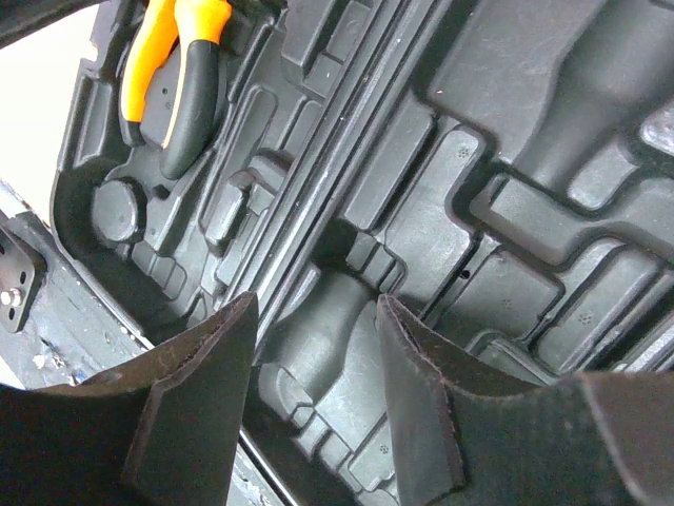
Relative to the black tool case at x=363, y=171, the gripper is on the left.
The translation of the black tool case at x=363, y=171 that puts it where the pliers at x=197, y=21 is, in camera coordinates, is 7.1 cm left, 7.0 cm up and 2.1 cm forward.
